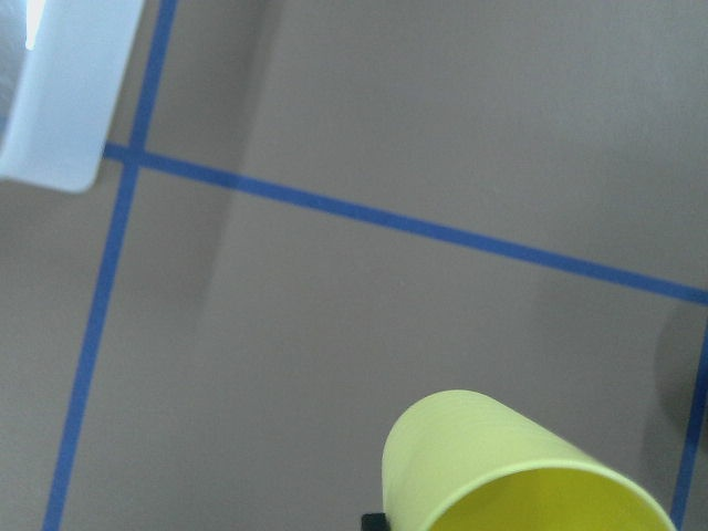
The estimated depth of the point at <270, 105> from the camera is 35.0 cm.
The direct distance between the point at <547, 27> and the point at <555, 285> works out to 18.3 cm.
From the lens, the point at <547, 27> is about 36.3 cm away.
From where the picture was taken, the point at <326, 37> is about 35.4 cm away.
